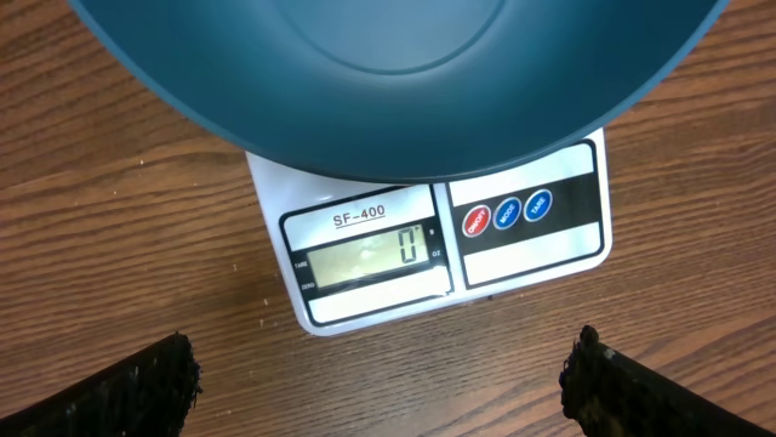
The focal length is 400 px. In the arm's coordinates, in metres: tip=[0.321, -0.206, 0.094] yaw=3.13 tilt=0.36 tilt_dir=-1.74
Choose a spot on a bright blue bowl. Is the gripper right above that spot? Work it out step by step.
Bright blue bowl: pixel (370, 90)
Spot straight below the gripper: (376, 275)
Gap right in the picture ~ -0.003 m
Gap up in the picture ~ 0.076 m
Picture right, in the arm's axes = (cos(yaw), sin(yaw)) = (cos(3.13), sin(3.13)) = (-1.000, 0.012)
Picture up, in the arm's axes = (-sin(yaw), cos(yaw)) = (-0.012, -1.000)
Move = gap right * picture right + gap up * picture up = -0.003 * (-1.000, 0.012) + 0.076 * (-0.012, -1.000) = (0.002, -0.076) m
Target = tip + move = (0.321, -0.206) + (0.002, -0.076) = (0.323, -0.282) m
Distance to move = sqrt(0.002**2 + (-0.076)**2) = 0.076 m
Lined up (within 0.02 m)? 0.076 >= 0.02, so no
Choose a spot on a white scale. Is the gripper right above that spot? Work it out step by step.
White scale: pixel (394, 250)
Spot straight below the gripper: (376, 275)
Gap right in the picture ~ 0.009 m
Gap up in the picture ~ 0.011 m
Picture right, in the arm's axes = (cos(yaw), sin(yaw)) = (cos(3.13), sin(3.13)) = (-1.000, 0.012)
Picture up, in the arm's axes = (-sin(yaw), cos(yaw)) = (-0.012, -1.000)
Move = gap right * picture right + gap up * picture up = 0.009 * (-1.000, 0.012) + 0.011 * (-0.012, -1.000) = (-0.009, -0.011) m
Target = tip + move = (0.321, -0.206) + (-0.009, -0.011) = (0.312, -0.217) m
Distance to move = sqrt((-0.009)**2 + (-0.011)**2) = 0.014 m
Lined up (within 0.02 m)? 0.014 < 0.02, so yes
